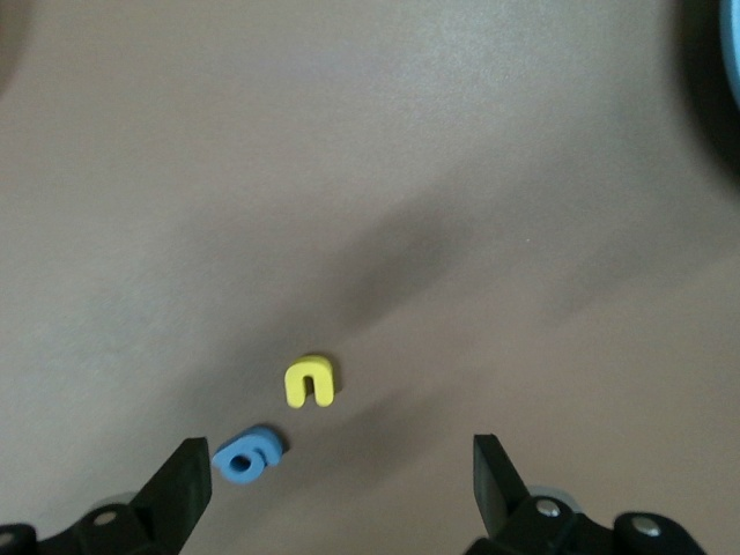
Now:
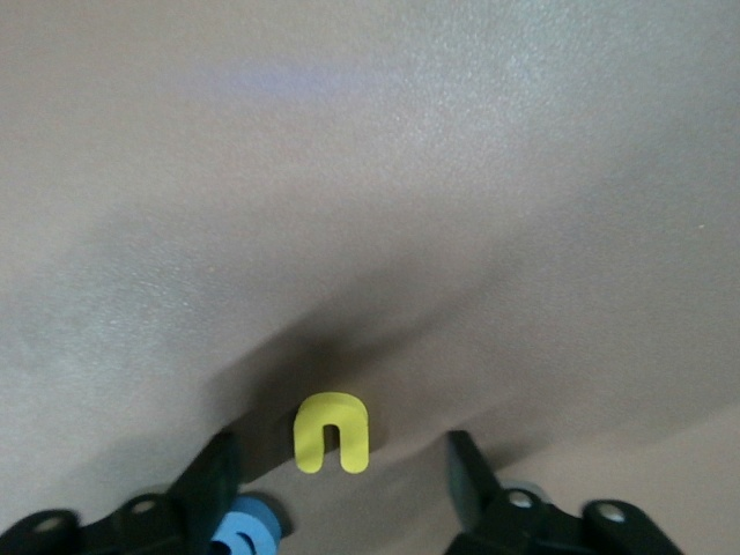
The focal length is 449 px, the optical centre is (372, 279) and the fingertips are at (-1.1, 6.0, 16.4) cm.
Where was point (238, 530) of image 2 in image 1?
[255, 446]
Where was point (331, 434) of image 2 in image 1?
[309, 382]
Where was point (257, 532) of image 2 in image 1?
[266, 447]
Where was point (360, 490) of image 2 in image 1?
[331, 419]
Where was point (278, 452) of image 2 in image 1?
[276, 396]
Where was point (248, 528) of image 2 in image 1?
[260, 445]
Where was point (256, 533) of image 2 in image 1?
[266, 448]
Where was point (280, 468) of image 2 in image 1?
[278, 406]
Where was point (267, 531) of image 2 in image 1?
[272, 445]
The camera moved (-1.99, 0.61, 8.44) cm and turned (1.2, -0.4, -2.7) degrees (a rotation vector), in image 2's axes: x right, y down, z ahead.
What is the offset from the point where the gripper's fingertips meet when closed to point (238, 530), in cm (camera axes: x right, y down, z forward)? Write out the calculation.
Same point in image 1: (255, 446)
Lens distortion: small
With the camera's turn undone = (255, 446) rotated by (-1.2, 0.4, 2.7) degrees = (249, 451)
Shift in y = 451 - 530 = -79 px
Pixels from centre = 451 - 279 = 172 px
Depth = (focal length * move down - pixels from centre * move ahead) / shift = (449 * 0.61 - 172 * 8.44) / (-79) = (273.89 - 1451.68) / (-79) = -1177.79 / (-79) = 14.9 cm
Right of the camera = (x - centre x) * depth / focal length = (238 - 372) * 14.9 / 449 = -4.4 cm
Down from the camera = (y - centre y) * depth / focal length = (530 - 279) * 14.9 / 449 = 8.3 cm
From the fingertips = (right, down, depth) - fingertips = (-4.4, 8.3, 14.9) - (-1.1, 6.0, 16.4) = (-3.3, 2.3, -1.5) cm
Between the fingers? no
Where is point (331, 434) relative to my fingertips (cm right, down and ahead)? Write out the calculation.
Same point in image 1: (309, 382)
Lens distortion: small
With the camera's turn undone = (309, 382) rotated by (-1.2, 0.4, 2.7) degrees = (307, 389)
Shift in y = 389 - 434 = -45 px
Pixels from centre = 389 - 279 = 110 px
Depth = (focal length * move down - pixels from centre * move ahead) / shift = (449 * 0.61 - 110 * 8.44) / (-45) = (273.89 - 928.4) / (-45) = -654.51 / (-45) = 14.5 cm
Right of the camera = (x - centre x) * depth / focal length = (331 - 372) * 14.5 / 449 = -1.3 cm
Down from the camera = (y - centre y) * depth / focal length = (434 - 279) * 14.5 / 449 = 5.0 cm
From the fingertips = (right, down, depth) - fingertips = (-1.3, 5.0, 14.5) - (-1.1, 6.0, 16.4) = (-0.2, -1.0, -1.9) cm
Between the fingers? maybe
